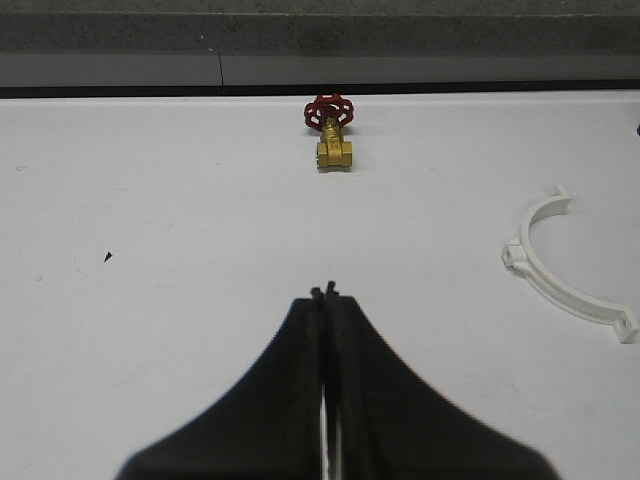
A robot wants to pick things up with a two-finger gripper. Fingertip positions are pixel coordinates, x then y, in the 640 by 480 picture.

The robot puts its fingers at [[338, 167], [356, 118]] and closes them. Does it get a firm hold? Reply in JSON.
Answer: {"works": true}

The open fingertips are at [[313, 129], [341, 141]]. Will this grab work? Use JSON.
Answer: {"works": false, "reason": "too_narrow"}

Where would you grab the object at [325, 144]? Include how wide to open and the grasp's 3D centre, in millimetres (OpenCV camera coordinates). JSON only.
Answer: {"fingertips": [[311, 137], [352, 139]], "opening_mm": 42, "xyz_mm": [12, -81, 500]}

